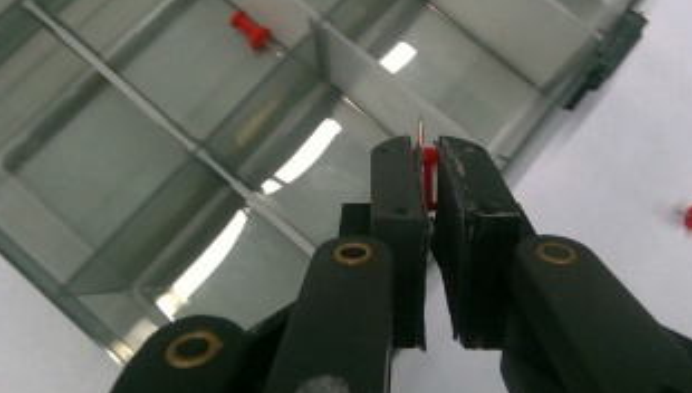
<question>Checking: how far is the surface at <333, 206> from my camera right now? I need it in cm. Format: JSON</question>
<answer>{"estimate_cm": 16.6}</answer>
<question>Quick one: depth of the surface at <364, 1>? I need it in cm. Format: JSON</question>
<answer>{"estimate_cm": 14.8}</answer>
<question>So how far away from us is the surface at <534, 85> in this picture? I need it in cm. Format: JSON</question>
<answer>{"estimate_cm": 17.1}</answer>
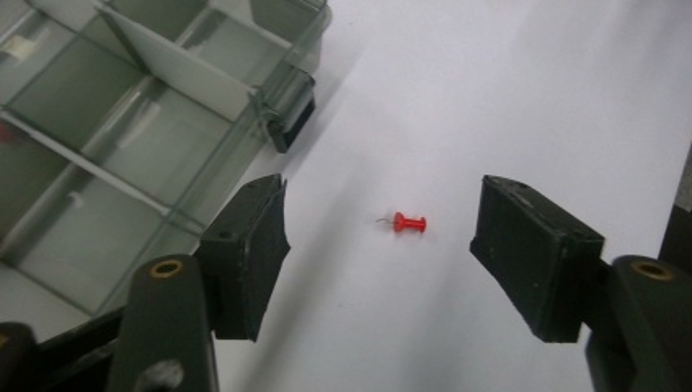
<question>Checking: how far is the surface at <206, 18> from my camera right now? I need it in cm. Format: JSON</question>
<answer>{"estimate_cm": 17.2}</answer>
<question>Quick one: depth of the red pushpin at <410, 222>? I need it in cm. Format: JSON</question>
<answer>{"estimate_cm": 15.6}</answer>
<question>So how far away from us is the surface at <307, 371> in this picture? I need it in cm. Format: JSON</question>
<answer>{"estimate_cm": 14.2}</answer>
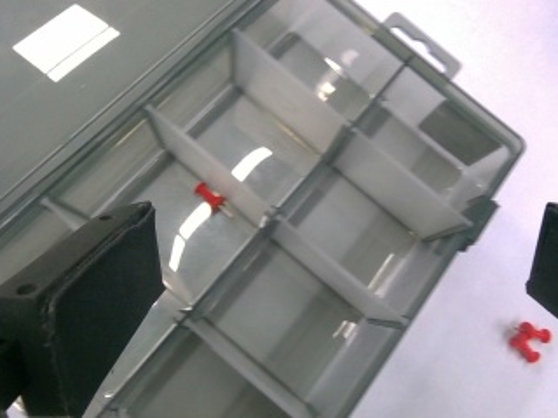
<question>Checking: how far is the organizer box at <302, 216> from my camera right now? I need it in cm. Format: JSON</question>
<answer>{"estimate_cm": 18.4}</answer>
<question>Quick one: depth of the surface at <9, 126>? I need it in cm. Format: JSON</question>
<answer>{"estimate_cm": 17.5}</answer>
<question>So how far away from us is the surface at <37, 364> in this picture? I need it in cm. Format: JSON</question>
<answer>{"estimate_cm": 5.8}</answer>
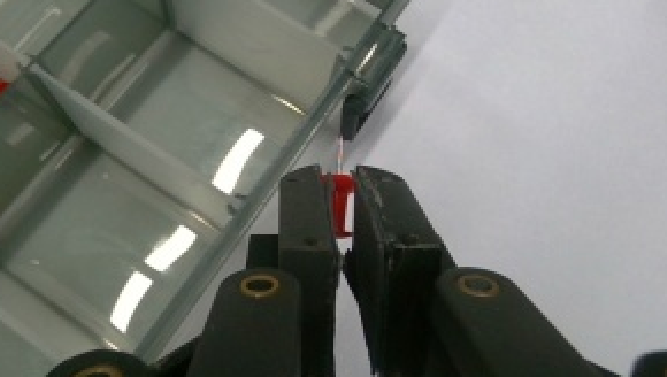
<question>Checking: how far is the surface at <612, 148> from my camera right now? I need it in cm. Format: JSON</question>
<answer>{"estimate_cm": 18.9}</answer>
<question>Quick one: depth of the surface at <263, 31>? I need it in cm. Format: JSON</question>
<answer>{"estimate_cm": 14.0}</answer>
<question>So how far away from us is the surface at <606, 56> in this picture? I need it in cm. Format: JSON</question>
<answer>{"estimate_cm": 20.0}</answer>
